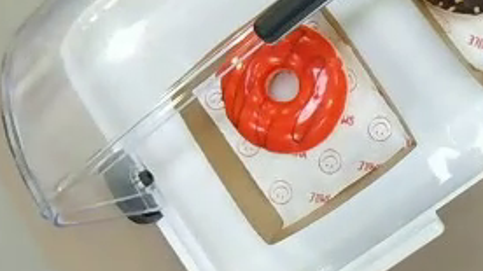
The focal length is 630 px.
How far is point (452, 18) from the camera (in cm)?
42.8
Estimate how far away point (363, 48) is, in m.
0.452
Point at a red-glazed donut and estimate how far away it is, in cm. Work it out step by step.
Location: (289, 126)
Endpoints: (240, 131), (338, 58)
Size in the image = √((338 - 240)² + (131 - 58)²) = 122 px
Real size ≈ 8.6 cm
Depth = focal length × real size / size in the image = 630 × 8.6 / 122 = 44.4 cm
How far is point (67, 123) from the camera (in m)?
0.335
